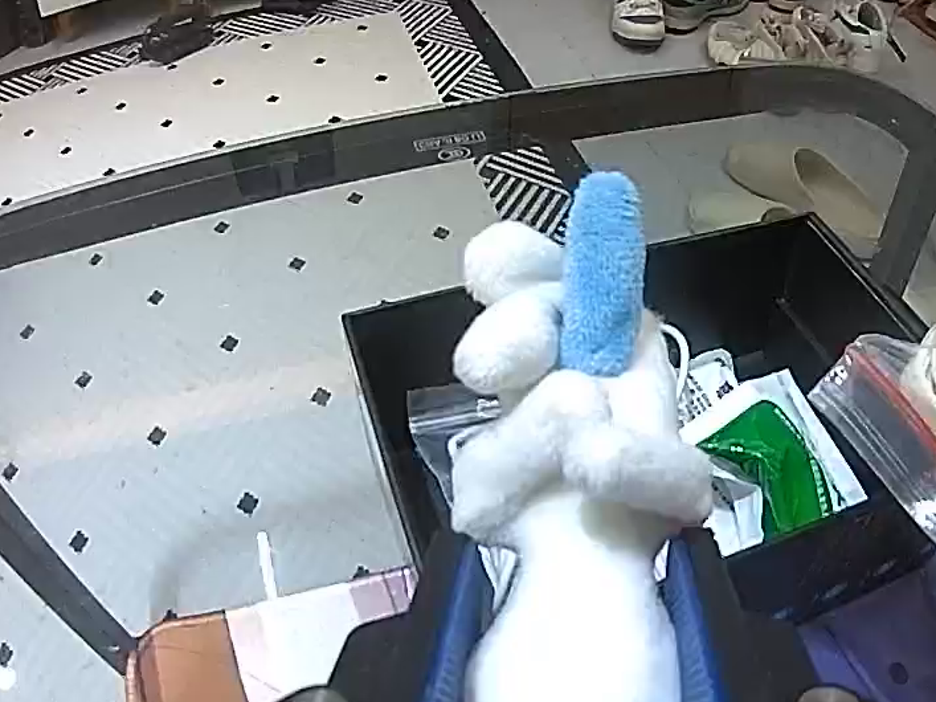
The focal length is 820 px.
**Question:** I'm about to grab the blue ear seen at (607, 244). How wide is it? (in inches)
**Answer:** 0.5 in

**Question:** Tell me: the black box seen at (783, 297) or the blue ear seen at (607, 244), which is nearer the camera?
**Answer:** the blue ear

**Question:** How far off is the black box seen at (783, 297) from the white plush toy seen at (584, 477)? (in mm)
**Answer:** 225 mm

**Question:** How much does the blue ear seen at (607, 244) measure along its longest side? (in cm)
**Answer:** 3.2 cm

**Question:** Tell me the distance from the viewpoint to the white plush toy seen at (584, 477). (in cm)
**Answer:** 11.4 cm

